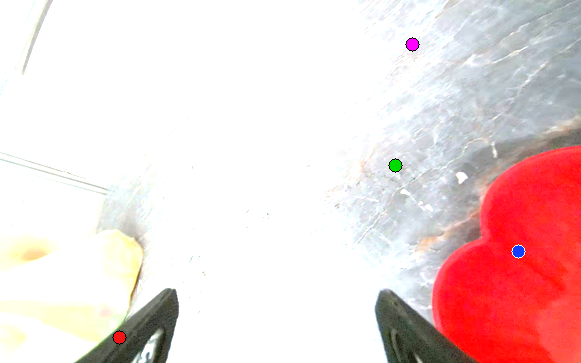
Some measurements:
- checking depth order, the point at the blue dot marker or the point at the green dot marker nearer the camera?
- The point at the blue dot marker, it seems.
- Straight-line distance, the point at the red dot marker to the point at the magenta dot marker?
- That's roughly 369 millimetres.
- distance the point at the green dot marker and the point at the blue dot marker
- Close to 114 millimetres.
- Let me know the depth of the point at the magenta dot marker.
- Approximately 264 millimetres.
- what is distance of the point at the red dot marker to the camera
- Around 65 millimetres.
